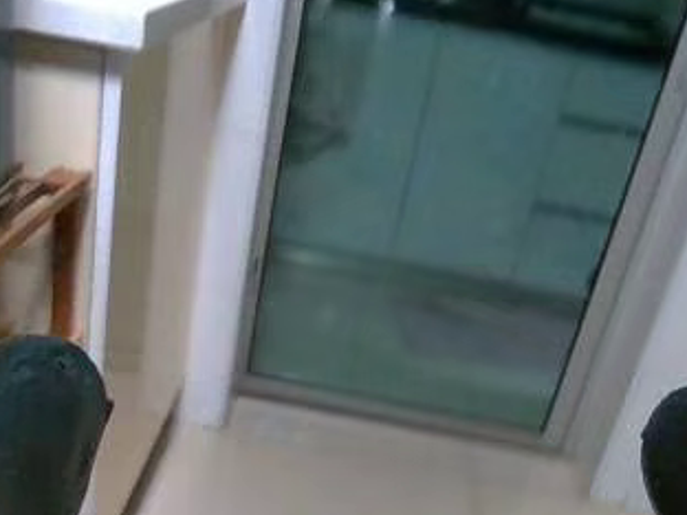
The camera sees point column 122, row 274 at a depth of 942 millimetres.
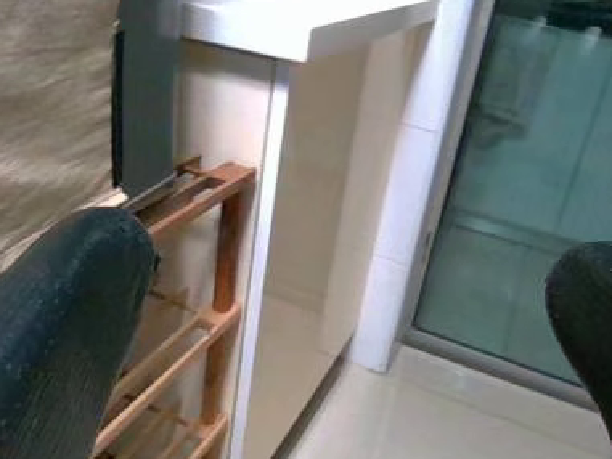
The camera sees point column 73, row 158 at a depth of 445 millimetres.
